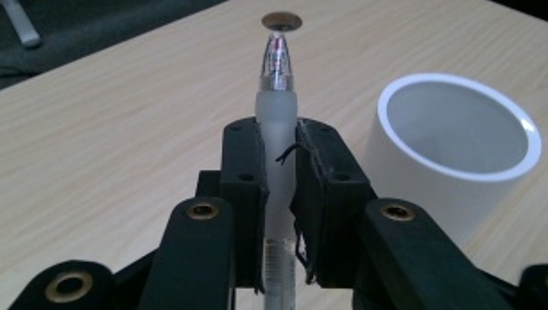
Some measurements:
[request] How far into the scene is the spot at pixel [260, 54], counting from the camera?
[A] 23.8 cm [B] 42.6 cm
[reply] [B]
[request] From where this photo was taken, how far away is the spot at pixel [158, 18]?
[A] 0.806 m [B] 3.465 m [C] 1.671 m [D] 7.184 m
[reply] [C]
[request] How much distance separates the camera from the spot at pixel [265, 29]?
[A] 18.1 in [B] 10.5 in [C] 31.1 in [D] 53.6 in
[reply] [A]
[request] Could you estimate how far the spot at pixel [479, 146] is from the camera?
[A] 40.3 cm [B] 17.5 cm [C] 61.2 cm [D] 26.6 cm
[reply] [D]
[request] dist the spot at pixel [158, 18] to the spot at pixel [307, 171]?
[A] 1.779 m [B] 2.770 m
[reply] [A]
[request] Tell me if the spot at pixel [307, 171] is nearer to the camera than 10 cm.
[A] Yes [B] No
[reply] [A]
